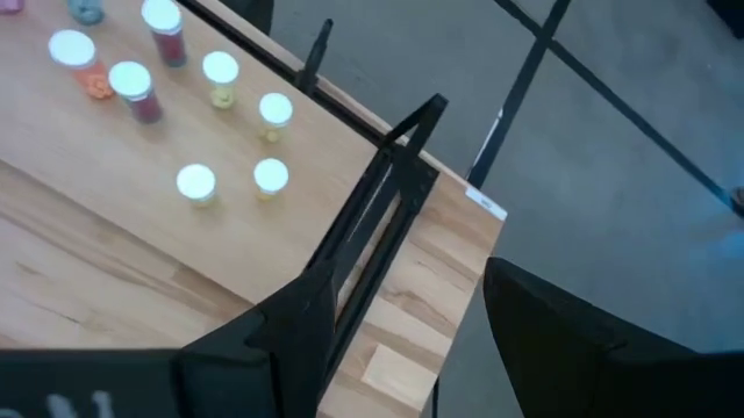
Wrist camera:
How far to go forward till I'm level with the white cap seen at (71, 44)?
The along-axis distance from the fingertips to the white cap seen at (71, 44) works out to 0.185 m.
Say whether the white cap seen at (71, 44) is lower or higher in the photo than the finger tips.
The white cap seen at (71, 44) is higher in the photo.
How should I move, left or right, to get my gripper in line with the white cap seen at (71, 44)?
With respect to the fingers, the white cap seen at (71, 44) is located on the left.
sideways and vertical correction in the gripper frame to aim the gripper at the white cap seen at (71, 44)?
To line the gripper up with the white cap seen at (71, 44) in its own frame, it should move 0.222 m to the left and 0.073 m up.
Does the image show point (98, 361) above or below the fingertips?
In the image, point (98, 361) is below the fingertips.
